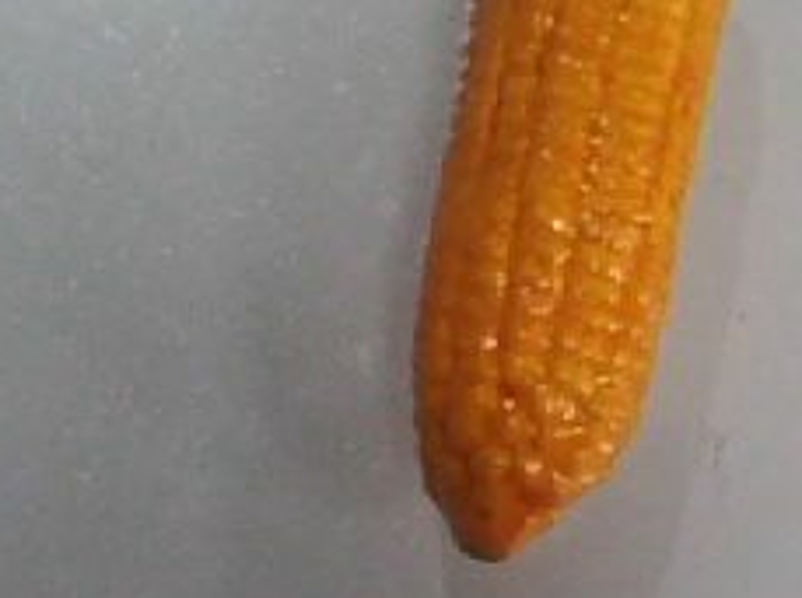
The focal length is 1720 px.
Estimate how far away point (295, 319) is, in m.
0.30
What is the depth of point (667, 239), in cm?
27.3
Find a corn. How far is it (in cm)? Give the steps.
Pixel: (579, 152)
Edge pixels: (448, 142), (690, 185)
Apparent size = √((690 - 448)² + (185 - 142)²) = 246 px
Real size ≈ 3.9 cm
Distance from the camera = focal length · real size / apparent size = 1720 · 3.9 / 246 = 27.3 cm
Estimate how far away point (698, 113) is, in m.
0.28
